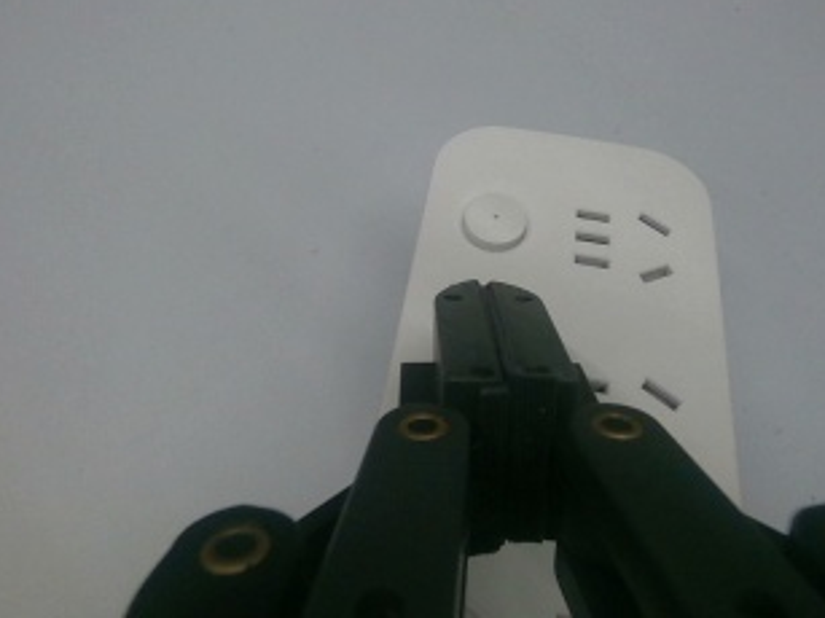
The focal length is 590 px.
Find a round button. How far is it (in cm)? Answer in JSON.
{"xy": [495, 221], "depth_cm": 12.9}
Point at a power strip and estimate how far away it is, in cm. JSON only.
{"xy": [562, 216], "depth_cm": 13.2}
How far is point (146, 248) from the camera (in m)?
0.161
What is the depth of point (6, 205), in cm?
16.6
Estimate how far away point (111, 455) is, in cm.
13.3
